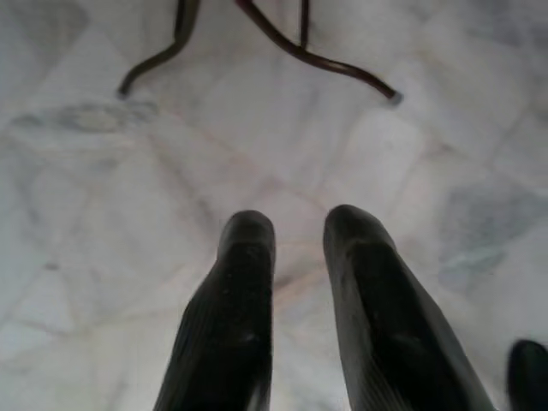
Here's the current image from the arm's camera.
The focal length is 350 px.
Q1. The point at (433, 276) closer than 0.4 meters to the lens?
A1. No.

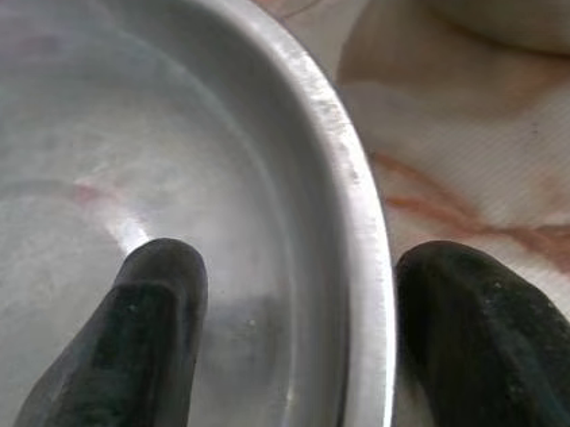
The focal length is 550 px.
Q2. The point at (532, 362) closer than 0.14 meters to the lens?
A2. Yes.

